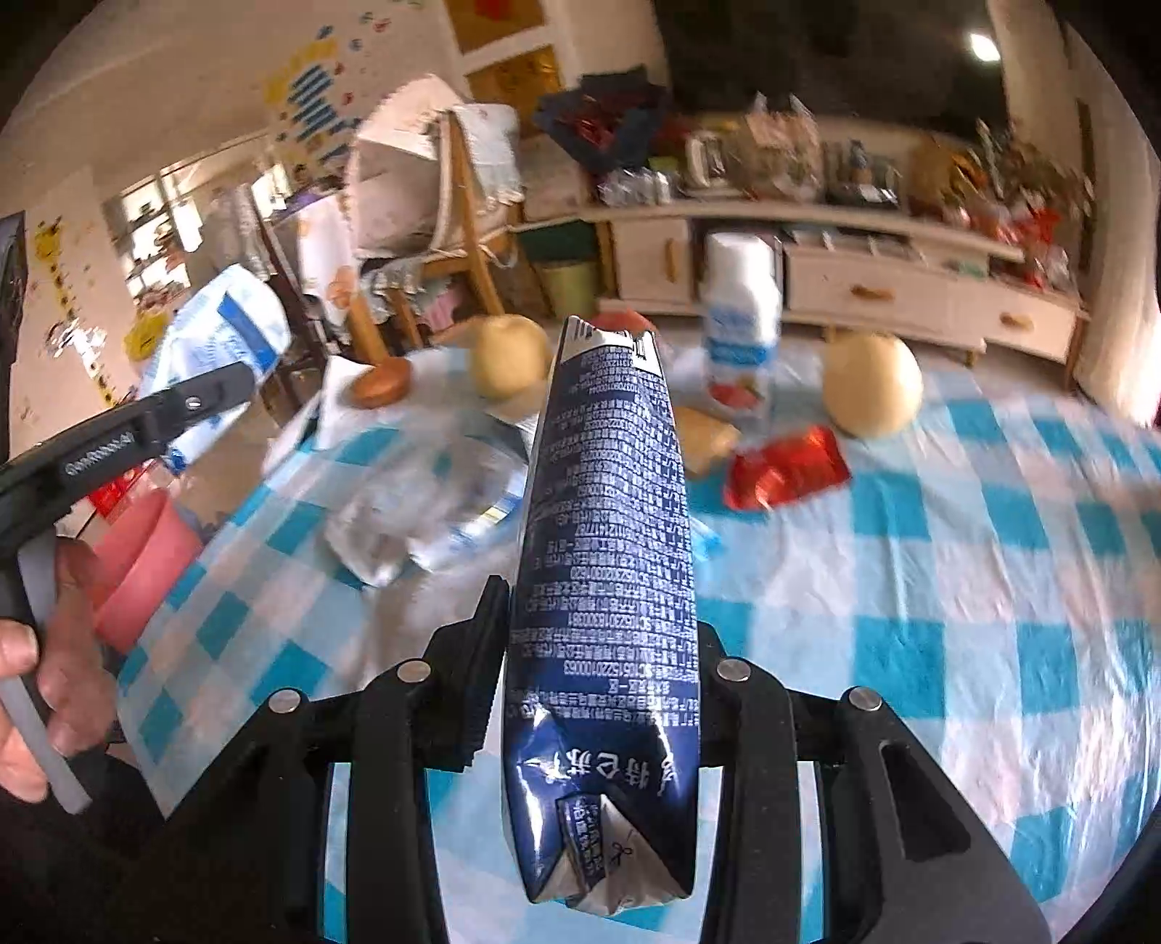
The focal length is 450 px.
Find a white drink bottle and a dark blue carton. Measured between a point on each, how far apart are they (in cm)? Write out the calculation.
White drink bottle: at (744, 327), depth ≈ 26.3 cm
Dark blue carton: at (606, 552), depth ≈ 8.3 cm
Difference in the image plane ≈ 15.3 cm
Depth difference = 26.3 − 8.3 = 18.0 cm
Total distance = √(difference in the image plane² + depth difference²) = √(15.3² + 18.0²) = 23.6 cm
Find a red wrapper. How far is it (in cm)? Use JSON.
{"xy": [788, 468], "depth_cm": 24.2}
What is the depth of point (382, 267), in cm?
136.8
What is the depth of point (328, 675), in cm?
21.7
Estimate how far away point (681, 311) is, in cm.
133.8
